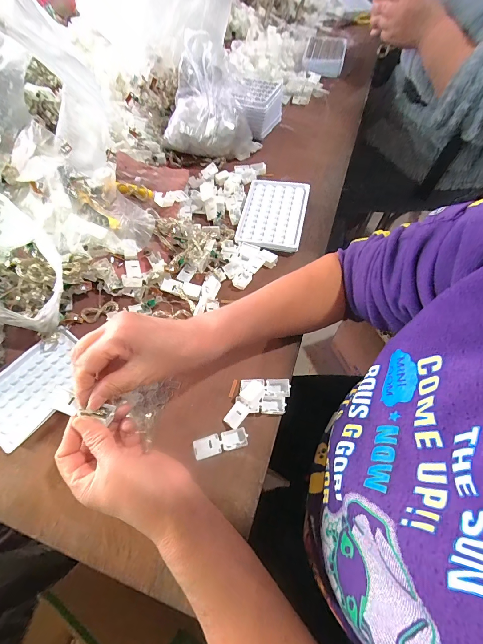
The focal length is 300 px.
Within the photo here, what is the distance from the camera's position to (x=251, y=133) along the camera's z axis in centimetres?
56.9

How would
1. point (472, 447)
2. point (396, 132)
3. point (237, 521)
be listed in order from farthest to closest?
point (396, 132) > point (237, 521) > point (472, 447)

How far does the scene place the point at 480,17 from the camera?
68.7 cm

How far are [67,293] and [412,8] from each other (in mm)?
871

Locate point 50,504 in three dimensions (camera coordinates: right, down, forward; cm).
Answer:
(-19.2, 18.4, 28.6)

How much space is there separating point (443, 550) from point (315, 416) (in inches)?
17.00

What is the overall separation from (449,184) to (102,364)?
0.941 m

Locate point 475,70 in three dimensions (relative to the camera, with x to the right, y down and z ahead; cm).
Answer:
(45.0, -48.2, 60.8)

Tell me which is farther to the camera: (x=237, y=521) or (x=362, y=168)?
(x=362, y=168)

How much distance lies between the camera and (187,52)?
0.495 m

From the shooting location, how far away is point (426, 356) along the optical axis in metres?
0.236

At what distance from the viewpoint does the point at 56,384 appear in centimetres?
34.8

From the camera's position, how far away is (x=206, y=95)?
0.508 meters

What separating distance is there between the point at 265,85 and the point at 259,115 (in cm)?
5.7

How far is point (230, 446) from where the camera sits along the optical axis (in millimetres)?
307

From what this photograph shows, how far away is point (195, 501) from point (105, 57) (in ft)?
2.838

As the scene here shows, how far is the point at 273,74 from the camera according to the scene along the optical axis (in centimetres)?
69.8

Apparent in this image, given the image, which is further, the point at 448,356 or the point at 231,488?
the point at 231,488

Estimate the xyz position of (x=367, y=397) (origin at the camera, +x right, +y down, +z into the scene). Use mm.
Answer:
(120, 73, 285)

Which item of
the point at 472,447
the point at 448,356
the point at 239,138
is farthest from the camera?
the point at 239,138

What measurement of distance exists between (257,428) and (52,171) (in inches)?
16.73

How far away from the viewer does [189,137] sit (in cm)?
53.6

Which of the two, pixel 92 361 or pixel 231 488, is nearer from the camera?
pixel 92 361
